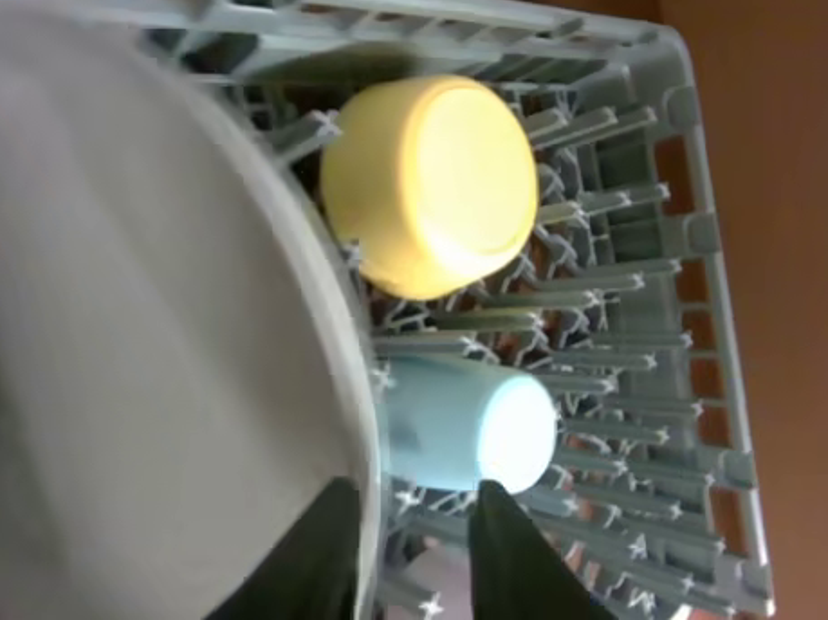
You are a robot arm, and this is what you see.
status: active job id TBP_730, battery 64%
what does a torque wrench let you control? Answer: it lets you control how tightly a bolt or nut is turned.
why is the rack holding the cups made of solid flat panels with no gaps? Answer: it isn't, it has prongs and open gaps
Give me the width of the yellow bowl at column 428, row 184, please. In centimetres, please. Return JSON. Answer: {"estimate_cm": 11.3}
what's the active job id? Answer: the active job id is TBP_730.
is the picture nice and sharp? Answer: no, it's rather soft and blurry overall.
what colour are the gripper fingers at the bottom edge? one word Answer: black
